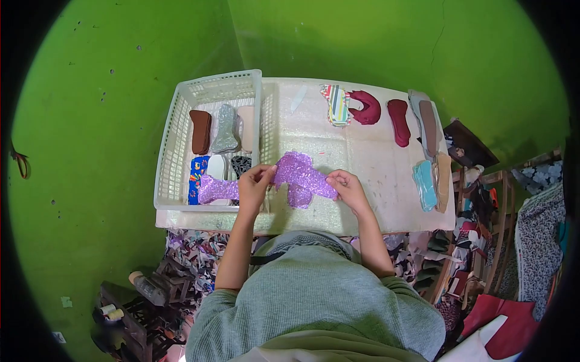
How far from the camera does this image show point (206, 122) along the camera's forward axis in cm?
56.5

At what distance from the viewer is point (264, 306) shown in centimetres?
19.5

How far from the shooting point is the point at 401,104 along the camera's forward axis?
2.017 ft

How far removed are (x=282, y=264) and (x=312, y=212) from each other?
30.4 centimetres

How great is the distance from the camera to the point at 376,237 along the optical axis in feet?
1.23

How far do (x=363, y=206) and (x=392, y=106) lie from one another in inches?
18.72

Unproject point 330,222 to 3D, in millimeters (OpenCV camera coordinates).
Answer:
(111, 133, 557)

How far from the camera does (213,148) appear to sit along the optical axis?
0.55 metres

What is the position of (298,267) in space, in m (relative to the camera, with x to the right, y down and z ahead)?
(0.006, 0.134, 0.260)

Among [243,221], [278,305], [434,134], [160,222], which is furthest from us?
[434,134]

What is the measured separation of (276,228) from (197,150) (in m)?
0.36

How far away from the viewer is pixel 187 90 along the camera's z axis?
0.53 m

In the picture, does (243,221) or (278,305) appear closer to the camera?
(278,305)

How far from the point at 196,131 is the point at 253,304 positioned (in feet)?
1.83

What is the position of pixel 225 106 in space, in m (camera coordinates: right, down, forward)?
(-0.238, -0.248, 0.573)

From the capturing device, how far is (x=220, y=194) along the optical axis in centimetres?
52.2

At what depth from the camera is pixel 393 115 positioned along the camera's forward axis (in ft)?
2.03

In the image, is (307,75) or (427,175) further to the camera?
(307,75)

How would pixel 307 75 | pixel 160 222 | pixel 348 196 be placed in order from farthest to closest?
pixel 307 75 → pixel 160 222 → pixel 348 196

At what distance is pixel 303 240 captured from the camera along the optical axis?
16.86 inches

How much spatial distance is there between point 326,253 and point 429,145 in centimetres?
62.4

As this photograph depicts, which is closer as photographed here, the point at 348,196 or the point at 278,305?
the point at 278,305

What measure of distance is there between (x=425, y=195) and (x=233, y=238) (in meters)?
0.63
